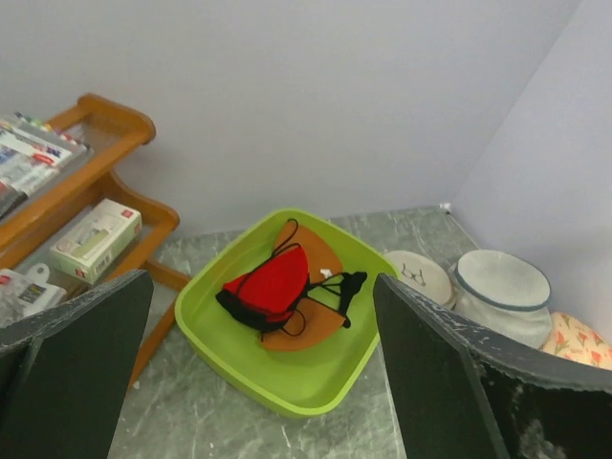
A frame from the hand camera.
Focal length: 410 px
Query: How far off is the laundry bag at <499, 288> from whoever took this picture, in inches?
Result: 29.7 inches
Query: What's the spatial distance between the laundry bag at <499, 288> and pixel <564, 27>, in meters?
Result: 0.517 meters
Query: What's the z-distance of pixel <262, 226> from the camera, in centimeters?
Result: 75.0 centimeters
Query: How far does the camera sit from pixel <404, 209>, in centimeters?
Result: 102.8 centimeters
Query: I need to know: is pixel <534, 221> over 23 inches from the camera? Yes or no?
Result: yes
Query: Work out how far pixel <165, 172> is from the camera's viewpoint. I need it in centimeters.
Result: 67.4 centimeters
